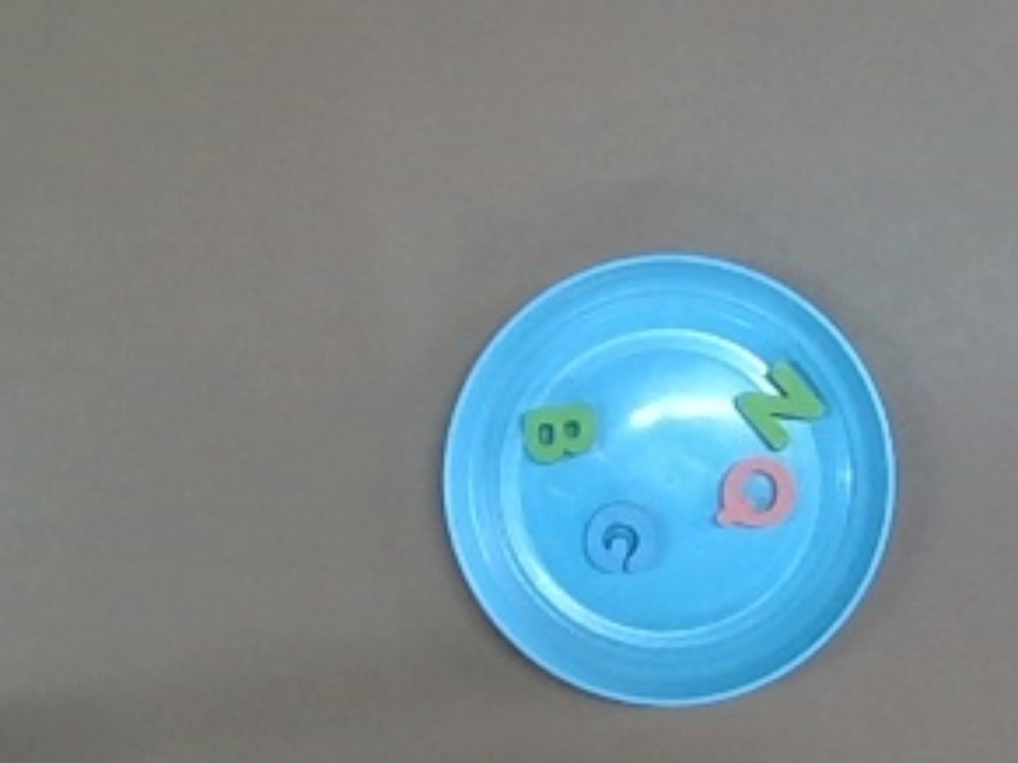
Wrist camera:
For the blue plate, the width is 19.7 centimeters.
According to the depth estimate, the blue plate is 61.4 centimeters from the camera.
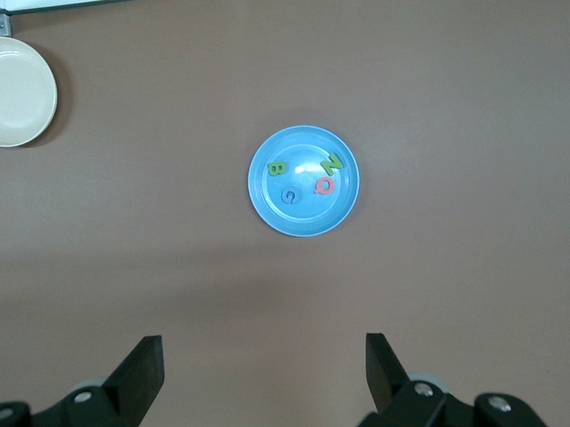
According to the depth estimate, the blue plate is 63.5 centimeters from the camera.
